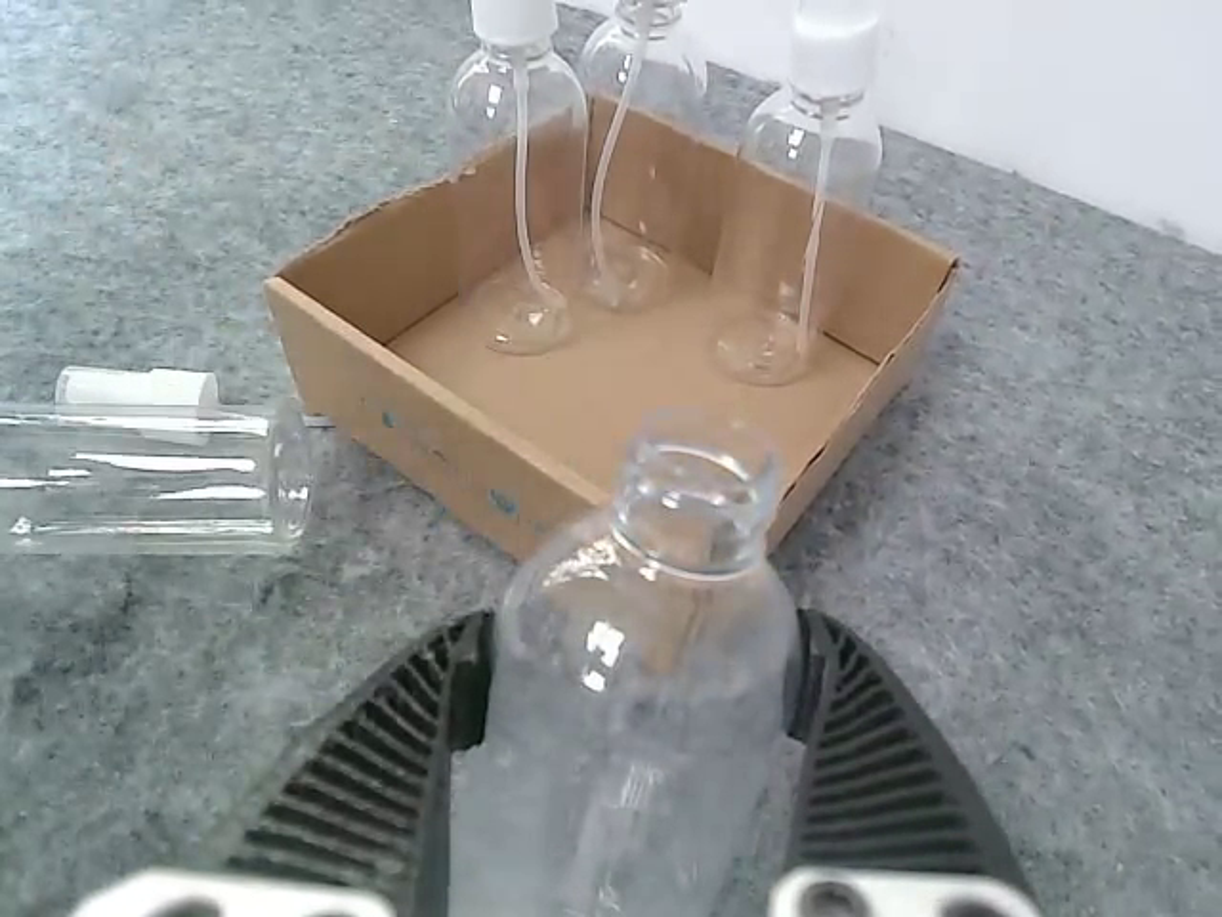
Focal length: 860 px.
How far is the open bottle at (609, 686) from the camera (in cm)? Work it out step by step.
True span ≈ 4.1 cm
Edge pixels: (496, 663), (782, 721)
Apparent span = sqrt((782 - 496)^2 + (721 - 663)^2) = 292 px
Depth = focal length * true span / apparent span = 860 * 4.1 / 292 = 12.1 cm
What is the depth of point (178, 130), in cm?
38.4
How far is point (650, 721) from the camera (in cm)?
11.6
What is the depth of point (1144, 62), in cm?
35.9
